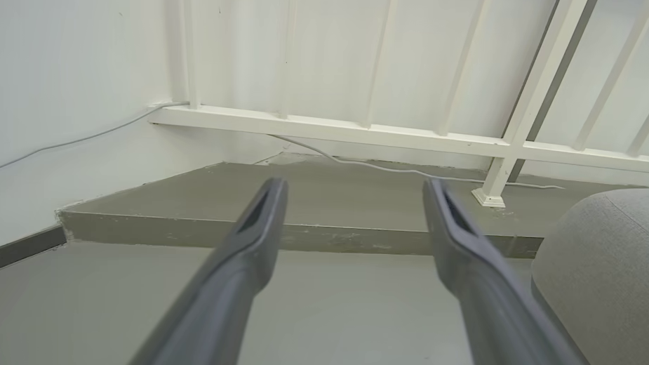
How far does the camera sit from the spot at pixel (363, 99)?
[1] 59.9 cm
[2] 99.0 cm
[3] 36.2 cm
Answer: 2
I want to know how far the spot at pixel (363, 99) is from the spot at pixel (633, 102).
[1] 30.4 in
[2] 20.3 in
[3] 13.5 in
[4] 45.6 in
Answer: 1
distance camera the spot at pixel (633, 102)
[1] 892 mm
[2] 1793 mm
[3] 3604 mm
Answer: 1
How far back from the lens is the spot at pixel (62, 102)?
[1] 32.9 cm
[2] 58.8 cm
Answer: 2
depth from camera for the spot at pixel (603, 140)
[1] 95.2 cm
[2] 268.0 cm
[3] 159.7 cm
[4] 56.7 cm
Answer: 1
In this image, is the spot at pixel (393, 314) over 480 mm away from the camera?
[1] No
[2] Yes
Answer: 2
